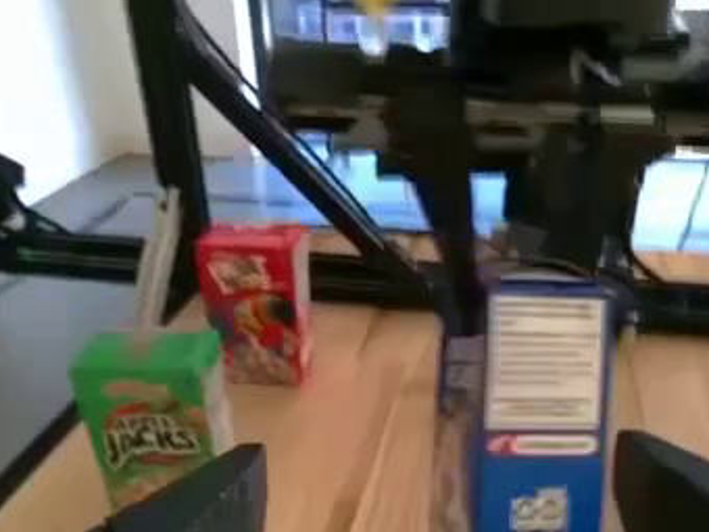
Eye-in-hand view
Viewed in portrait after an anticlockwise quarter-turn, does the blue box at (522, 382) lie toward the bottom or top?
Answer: top
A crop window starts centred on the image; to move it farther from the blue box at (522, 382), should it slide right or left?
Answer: left
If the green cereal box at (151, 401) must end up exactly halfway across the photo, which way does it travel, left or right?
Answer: right
